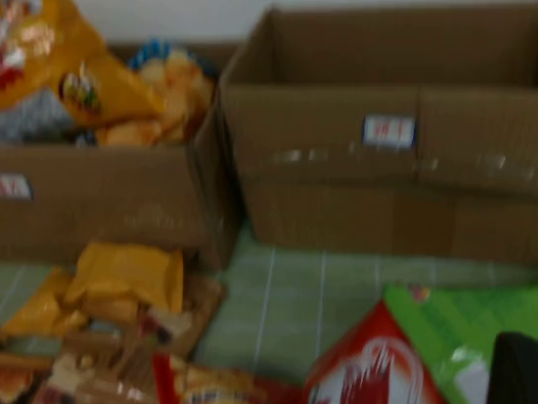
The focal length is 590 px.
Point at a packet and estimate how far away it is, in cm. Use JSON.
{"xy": [44, 315], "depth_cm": 48.7}
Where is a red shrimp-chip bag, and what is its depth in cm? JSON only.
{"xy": [371, 387], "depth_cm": 35.8}
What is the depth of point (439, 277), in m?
0.526
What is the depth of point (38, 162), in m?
0.469
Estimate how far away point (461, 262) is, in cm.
53.7
